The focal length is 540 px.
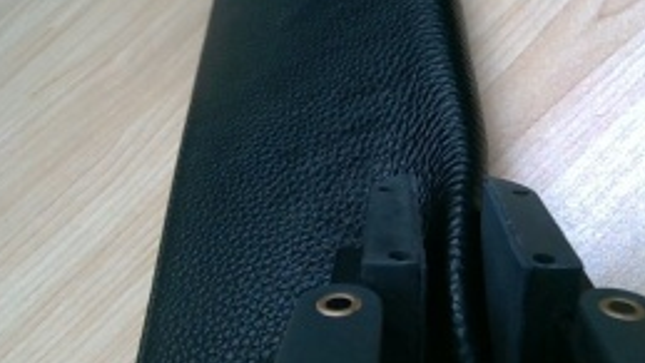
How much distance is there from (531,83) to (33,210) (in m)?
0.20

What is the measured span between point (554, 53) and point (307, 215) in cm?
8.2

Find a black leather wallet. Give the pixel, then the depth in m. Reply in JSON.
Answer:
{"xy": [320, 130], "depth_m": 0.150}

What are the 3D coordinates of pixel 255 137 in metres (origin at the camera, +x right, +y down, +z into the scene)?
(-0.020, -0.013, 0.168)

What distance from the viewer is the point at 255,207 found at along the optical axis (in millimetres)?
144

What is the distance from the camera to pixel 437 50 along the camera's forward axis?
140 mm

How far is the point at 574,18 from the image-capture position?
0.484 feet

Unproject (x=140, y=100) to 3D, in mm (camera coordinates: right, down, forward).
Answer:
(-77, -35, 245)

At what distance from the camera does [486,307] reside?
0.09 metres

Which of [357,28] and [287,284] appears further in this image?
[357,28]

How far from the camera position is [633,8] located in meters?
0.14

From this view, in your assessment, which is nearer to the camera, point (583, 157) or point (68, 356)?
point (583, 157)

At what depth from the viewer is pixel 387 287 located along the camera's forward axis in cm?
7.5

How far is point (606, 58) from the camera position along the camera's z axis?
0.13 m

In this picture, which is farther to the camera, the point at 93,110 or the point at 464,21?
the point at 93,110

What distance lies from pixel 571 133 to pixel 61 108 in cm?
24.1

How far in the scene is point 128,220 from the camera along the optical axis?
0.20m

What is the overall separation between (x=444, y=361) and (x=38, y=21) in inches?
14.24
